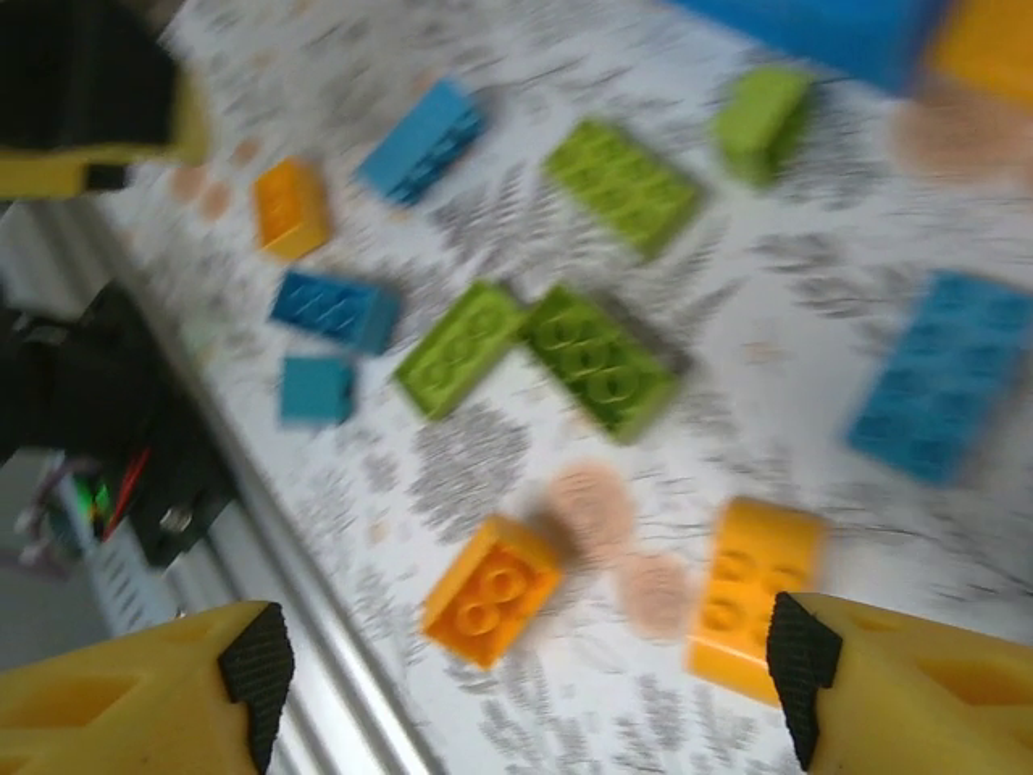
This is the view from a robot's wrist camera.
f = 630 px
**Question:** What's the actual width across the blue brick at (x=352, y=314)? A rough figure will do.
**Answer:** Just about 3 cm.

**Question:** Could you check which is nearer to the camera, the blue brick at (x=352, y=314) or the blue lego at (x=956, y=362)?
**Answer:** The closer one is the blue lego.

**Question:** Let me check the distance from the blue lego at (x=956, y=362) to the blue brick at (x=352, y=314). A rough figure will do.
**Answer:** Roughly 25 cm in a straight line.

